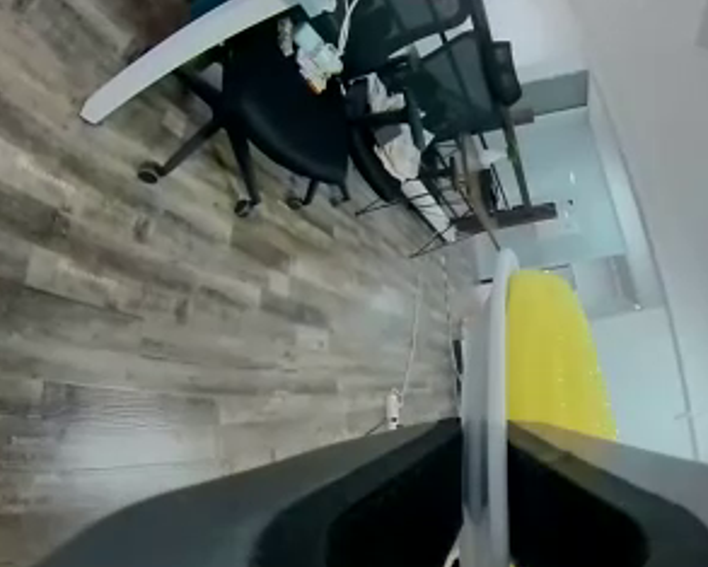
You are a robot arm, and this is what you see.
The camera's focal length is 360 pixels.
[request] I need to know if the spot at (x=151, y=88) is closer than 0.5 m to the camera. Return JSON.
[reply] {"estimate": false}
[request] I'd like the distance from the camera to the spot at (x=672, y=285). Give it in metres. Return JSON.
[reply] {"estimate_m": 2.50}
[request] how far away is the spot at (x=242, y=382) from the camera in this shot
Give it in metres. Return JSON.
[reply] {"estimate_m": 1.31}
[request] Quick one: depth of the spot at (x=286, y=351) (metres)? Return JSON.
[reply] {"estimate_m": 1.53}
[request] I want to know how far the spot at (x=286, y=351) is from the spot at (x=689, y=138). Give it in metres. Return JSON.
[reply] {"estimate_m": 4.35}
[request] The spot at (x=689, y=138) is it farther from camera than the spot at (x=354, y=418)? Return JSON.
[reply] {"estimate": true}
